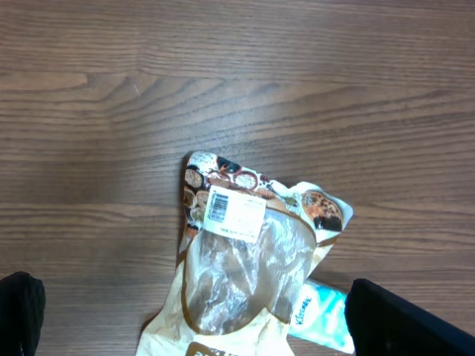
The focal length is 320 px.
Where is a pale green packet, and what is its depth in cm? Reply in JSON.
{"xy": [320, 324], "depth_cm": 30.4}
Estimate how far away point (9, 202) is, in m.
0.297
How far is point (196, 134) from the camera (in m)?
0.312
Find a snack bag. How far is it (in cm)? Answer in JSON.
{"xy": [264, 227], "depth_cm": 27.2}
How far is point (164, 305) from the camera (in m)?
0.316
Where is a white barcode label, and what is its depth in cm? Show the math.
Pixel: (236, 209)
Opposite edges: (207, 207), (262, 222)
Apparent size = √((262 - 207)² + (222 - 207)²) = 57 px
Physical size ≈ 4.8 cm
Depth = focal length · physical size / apparent size = 320 · 4.8 / 57 = 26.9 cm
